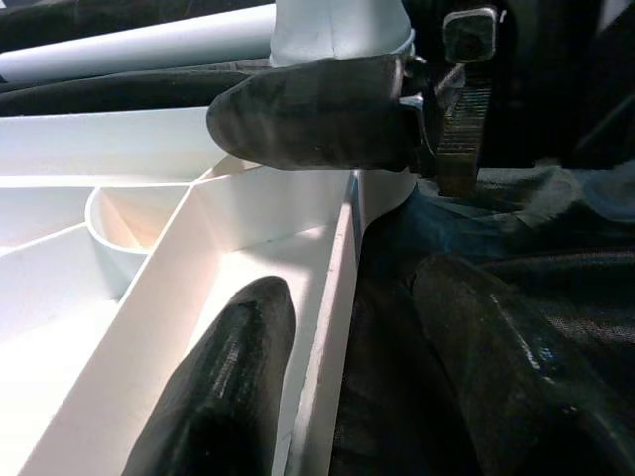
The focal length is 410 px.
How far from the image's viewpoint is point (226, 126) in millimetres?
135

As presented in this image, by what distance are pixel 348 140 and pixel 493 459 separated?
78 millimetres

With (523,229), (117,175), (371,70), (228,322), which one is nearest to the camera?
(228,322)

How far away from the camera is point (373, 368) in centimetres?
11.6

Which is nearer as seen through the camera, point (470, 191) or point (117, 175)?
point (470, 191)

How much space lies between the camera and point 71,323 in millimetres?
157

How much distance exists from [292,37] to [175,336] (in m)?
0.102

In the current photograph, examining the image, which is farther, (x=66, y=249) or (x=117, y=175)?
(x=117, y=175)

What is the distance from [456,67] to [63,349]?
0.165m

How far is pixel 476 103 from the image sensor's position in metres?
0.097

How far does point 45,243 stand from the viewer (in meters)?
0.146

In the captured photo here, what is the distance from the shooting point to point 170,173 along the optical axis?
20.8 centimetres

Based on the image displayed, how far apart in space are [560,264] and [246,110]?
0.368 ft

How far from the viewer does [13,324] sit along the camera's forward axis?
0.509 feet

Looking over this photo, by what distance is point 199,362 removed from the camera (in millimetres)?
65

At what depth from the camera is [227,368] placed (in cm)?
6.4

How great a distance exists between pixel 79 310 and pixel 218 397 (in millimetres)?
129

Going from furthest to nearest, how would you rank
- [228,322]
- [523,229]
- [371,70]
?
[523,229], [371,70], [228,322]

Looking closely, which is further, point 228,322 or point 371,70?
point 371,70

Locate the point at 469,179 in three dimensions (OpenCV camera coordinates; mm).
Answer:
(34, -14, 93)

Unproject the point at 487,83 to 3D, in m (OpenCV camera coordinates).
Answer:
(0.040, -0.038, 0.098)

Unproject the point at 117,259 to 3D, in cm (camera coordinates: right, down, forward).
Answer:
(-7.8, 0.8, 15.0)

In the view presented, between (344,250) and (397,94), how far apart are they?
0.041 meters
